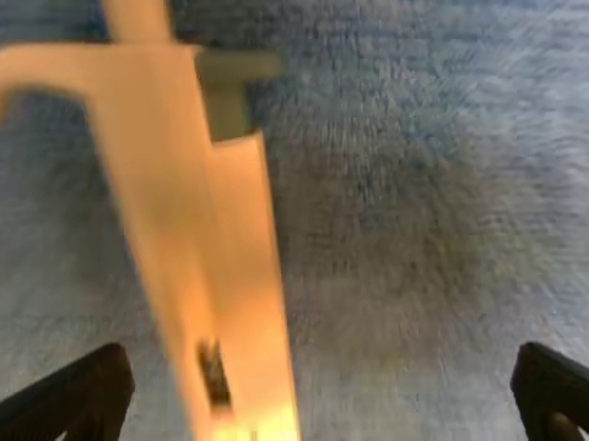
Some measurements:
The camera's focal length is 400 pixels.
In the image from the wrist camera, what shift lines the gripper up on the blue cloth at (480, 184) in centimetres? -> Shift 4.2 cm right and 3.7 cm up.
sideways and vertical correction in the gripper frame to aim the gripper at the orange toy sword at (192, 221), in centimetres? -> The gripper should go 3.0 cm left and 3.3 cm up.
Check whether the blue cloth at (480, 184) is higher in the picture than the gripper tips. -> Yes.
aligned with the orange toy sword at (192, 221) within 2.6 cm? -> no
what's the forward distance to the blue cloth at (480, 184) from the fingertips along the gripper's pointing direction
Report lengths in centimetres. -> 3.0 cm or so.
